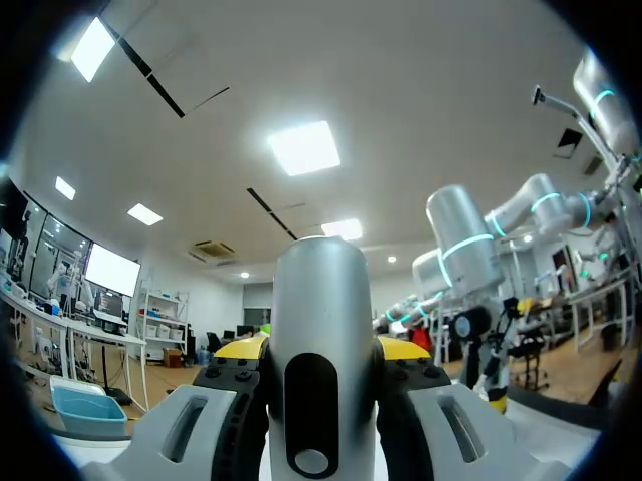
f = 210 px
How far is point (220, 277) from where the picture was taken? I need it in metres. Along the camera's viewing axis, point (220, 277) is 5.370 metres out.
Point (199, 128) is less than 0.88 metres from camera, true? No.
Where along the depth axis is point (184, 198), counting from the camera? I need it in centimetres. Looking through the camera, point (184, 198) is about 246.2 centimetres away.
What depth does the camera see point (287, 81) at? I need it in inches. Point (287, 81) has a depth from the camera of 49.4 inches.
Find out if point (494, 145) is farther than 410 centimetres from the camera No.
